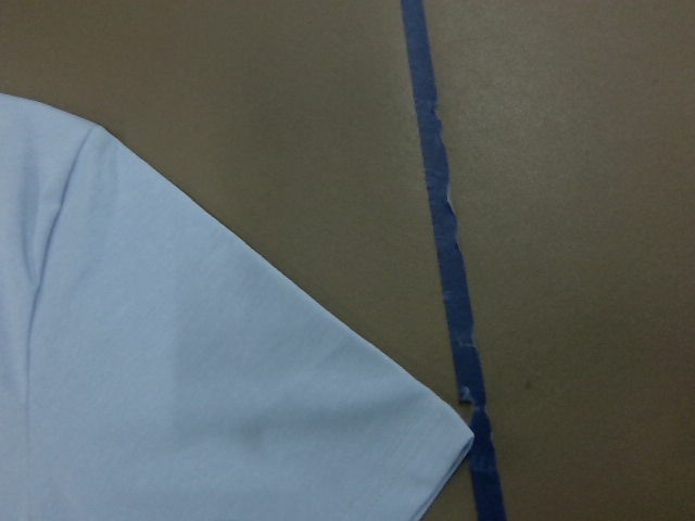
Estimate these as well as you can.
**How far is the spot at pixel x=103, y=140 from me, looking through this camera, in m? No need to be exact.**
around 0.26 m

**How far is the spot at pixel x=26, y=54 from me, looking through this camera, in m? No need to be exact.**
around 0.28 m

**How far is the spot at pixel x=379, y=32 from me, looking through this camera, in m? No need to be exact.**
around 0.24 m

